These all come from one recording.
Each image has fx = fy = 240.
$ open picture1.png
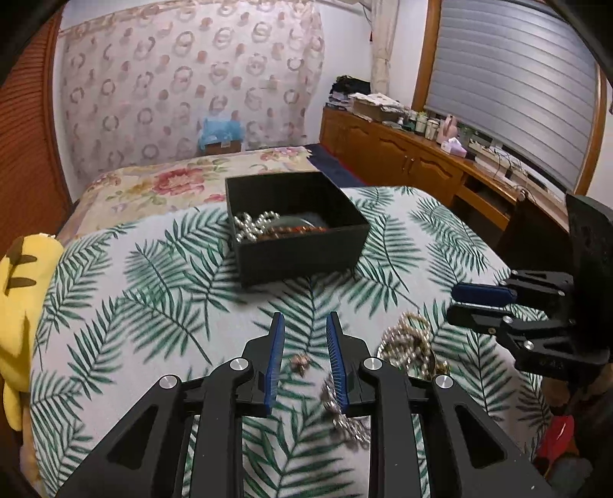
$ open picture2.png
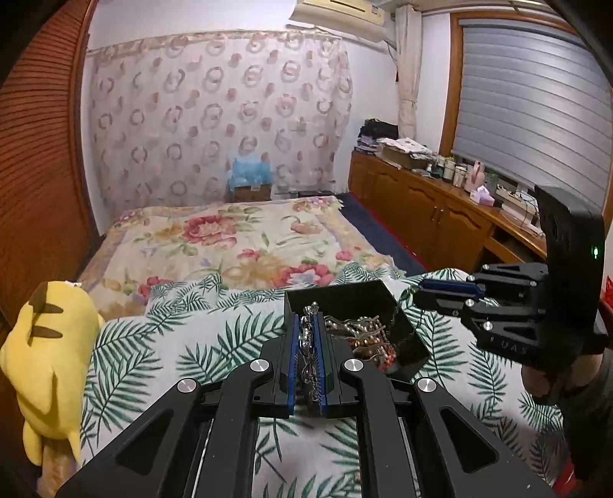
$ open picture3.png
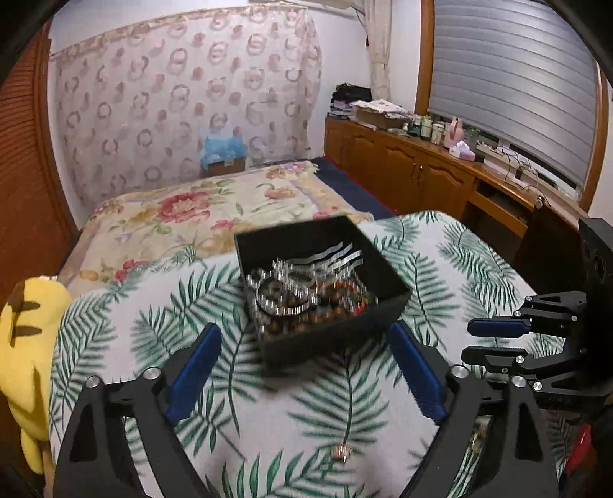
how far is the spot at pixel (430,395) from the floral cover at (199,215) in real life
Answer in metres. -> 1.01 metres
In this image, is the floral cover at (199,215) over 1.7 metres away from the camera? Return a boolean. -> False
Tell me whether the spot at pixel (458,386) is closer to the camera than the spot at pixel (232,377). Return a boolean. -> True
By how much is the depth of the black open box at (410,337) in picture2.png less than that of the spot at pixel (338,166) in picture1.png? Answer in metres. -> 1.00 metres
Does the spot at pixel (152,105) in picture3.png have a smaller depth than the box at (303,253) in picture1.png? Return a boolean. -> False
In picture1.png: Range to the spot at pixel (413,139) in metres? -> 1.26 metres
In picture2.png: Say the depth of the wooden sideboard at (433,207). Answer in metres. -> 1.37 metres
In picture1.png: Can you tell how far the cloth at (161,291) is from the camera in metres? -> 0.20 metres
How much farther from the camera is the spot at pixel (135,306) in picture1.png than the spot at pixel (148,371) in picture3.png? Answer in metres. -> 0.12 metres
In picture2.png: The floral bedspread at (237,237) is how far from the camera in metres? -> 1.01 metres
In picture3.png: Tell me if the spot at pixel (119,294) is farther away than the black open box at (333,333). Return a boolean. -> True
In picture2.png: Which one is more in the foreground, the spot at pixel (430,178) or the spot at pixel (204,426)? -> The spot at pixel (204,426)
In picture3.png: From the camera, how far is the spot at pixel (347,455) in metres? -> 0.13 metres
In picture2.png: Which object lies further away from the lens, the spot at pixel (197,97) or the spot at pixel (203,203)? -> The spot at pixel (203,203)
